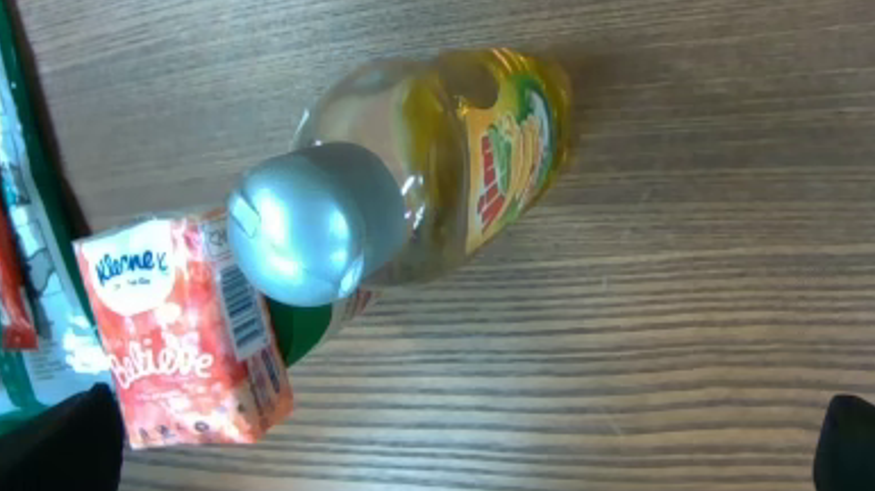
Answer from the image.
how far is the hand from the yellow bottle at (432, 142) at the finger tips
About 8.7 cm straight-line.

